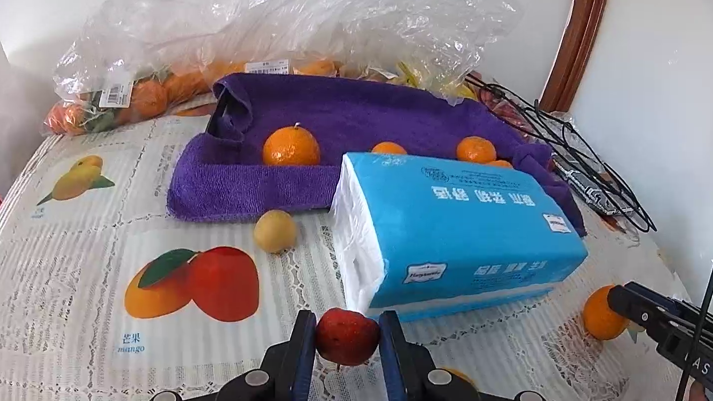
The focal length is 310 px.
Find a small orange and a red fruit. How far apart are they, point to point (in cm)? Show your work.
Small orange: at (474, 148), depth ≈ 27.7 cm
Red fruit: at (347, 337), depth ≈ 10.7 cm
Offset across the image ≈ 18.1 cm
Depth offset = 27.7 - 10.7 = 17.0 cm
Total distance = √(offset across the image² + depth offset²) = √(18.1² + 17.0²) = 24.8 cm
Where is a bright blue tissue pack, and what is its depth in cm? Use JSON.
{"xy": [430, 236], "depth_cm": 13.1}
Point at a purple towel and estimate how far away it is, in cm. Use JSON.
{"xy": [220, 180], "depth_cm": 17.3}
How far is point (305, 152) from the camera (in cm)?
20.4
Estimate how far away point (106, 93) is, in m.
0.22
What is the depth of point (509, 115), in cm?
39.0
